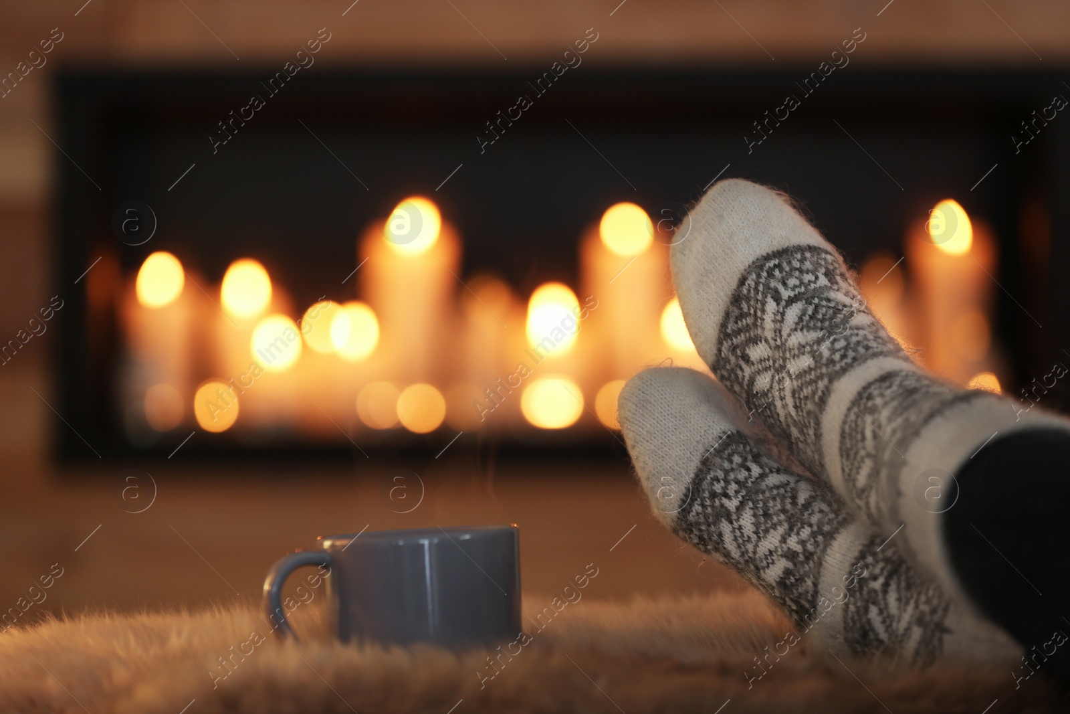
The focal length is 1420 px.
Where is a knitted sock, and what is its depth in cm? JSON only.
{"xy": [786, 531], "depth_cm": 75.1}
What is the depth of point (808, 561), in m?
0.73
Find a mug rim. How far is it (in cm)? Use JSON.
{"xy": [414, 532], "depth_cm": 64.4}
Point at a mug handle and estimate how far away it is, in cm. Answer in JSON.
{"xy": [281, 579], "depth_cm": 62.5}
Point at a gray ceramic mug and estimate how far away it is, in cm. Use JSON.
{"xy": [413, 585], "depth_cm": 62.2}
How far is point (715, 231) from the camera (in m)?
0.93
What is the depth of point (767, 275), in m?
0.89
